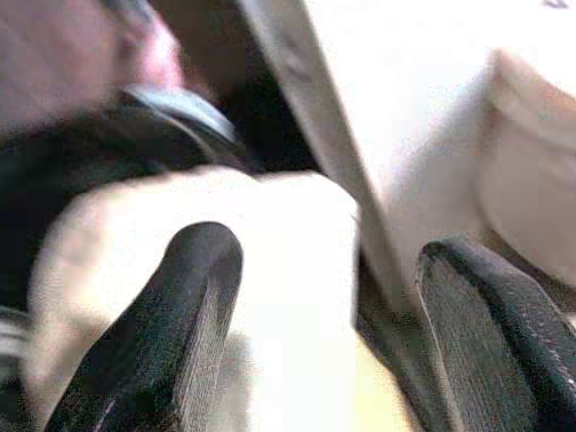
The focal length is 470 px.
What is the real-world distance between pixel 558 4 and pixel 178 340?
555 millimetres

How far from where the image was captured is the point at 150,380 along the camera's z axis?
6.0cm

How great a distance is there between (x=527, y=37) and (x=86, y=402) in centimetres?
50.9

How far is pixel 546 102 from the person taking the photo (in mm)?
467

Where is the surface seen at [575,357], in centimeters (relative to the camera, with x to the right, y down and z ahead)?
(3.8, 1.9, 6.1)

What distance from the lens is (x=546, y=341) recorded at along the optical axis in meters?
0.063

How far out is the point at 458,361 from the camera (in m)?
0.084

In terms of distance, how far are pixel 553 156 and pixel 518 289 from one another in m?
0.491

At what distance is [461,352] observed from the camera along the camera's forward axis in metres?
0.083

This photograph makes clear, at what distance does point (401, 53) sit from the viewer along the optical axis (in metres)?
0.432

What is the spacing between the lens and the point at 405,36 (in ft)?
1.379

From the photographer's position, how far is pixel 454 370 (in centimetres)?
8.7

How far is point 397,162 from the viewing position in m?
0.544

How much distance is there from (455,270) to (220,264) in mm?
44

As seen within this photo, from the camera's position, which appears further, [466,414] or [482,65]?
[482,65]

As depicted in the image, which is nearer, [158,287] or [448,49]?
[158,287]

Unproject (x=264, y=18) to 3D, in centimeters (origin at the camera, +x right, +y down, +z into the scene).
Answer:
(-2.2, -18.1, 42.5)

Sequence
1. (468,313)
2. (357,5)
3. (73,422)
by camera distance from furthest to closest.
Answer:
(357,5), (468,313), (73,422)

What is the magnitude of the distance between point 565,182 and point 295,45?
318 millimetres

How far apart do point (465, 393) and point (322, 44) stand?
36.2cm

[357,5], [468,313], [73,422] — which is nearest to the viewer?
[73,422]

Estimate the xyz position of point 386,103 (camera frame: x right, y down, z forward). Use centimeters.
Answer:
(10.0, -11.3, 46.9)
